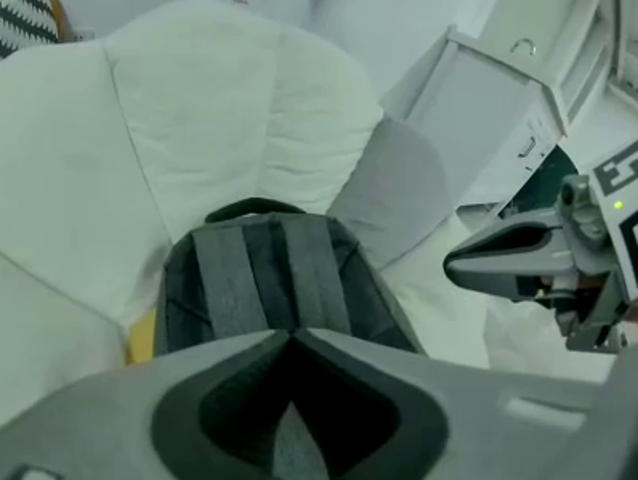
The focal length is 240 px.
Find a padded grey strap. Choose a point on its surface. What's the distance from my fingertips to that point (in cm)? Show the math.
Where the fingertips would meet: at (309, 326), depth ≈ 11.0 cm
Padded grey strap: at (310, 244), depth ≈ 32.7 cm
Forward = object depth - fingertip depth = 32.7 - 11.0 = 21.7 cm
Right of the fingertips ≈ 1.6 cm
Down from the fingertips ≈ -1.3 cm
Straight-line distance = √(forward² + right² + down²) = √(21.7² + 1.6² + (-1.3)²) = 21.8 cm
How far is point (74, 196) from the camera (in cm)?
20.7
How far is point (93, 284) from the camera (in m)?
0.227
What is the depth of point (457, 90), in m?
0.864
